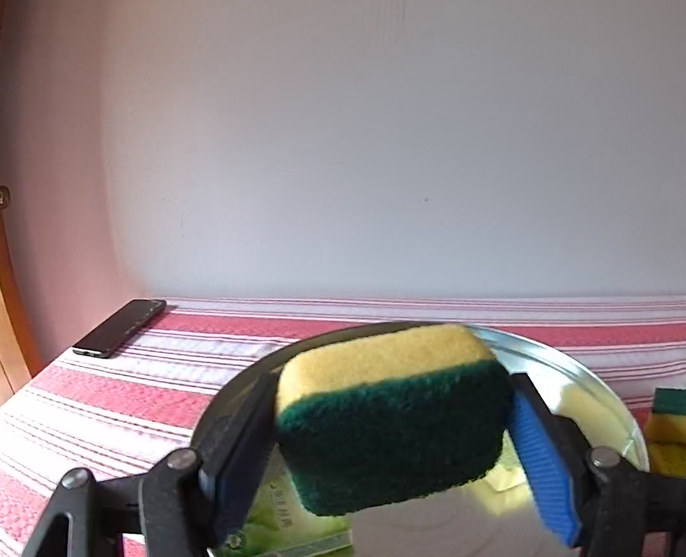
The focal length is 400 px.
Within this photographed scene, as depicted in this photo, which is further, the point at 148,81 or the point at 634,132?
the point at 148,81

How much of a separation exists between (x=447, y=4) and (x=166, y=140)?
1.412ft

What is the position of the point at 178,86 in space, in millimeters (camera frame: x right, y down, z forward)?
(-245, -274, 487)

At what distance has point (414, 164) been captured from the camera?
0.48 meters

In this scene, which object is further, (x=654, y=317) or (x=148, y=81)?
(x=148, y=81)

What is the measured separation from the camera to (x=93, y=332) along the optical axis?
0.45m

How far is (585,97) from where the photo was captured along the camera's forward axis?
0.41 meters

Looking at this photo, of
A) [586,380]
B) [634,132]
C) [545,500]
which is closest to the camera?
[545,500]

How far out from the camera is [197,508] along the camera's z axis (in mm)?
66

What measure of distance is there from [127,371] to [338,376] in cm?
37.6

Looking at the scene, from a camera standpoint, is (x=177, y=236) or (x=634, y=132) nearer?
(x=634, y=132)

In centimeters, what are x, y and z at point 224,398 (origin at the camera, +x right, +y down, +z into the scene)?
(-7.8, 7.7, 24.0)

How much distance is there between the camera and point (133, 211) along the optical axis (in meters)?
0.56

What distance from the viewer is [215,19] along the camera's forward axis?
0.45 meters

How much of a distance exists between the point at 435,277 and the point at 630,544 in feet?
1.61

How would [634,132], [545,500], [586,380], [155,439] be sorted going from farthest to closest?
[634,132] → [155,439] → [586,380] → [545,500]

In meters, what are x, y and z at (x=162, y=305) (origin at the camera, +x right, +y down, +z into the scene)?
(-0.264, 0.039, 0.530)

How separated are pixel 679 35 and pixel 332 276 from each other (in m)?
0.65

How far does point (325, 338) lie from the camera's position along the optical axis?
302mm

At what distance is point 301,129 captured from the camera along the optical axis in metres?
0.48

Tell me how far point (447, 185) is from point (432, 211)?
38mm

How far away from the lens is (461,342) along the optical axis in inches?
4.14

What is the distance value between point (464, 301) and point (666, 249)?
33.8cm
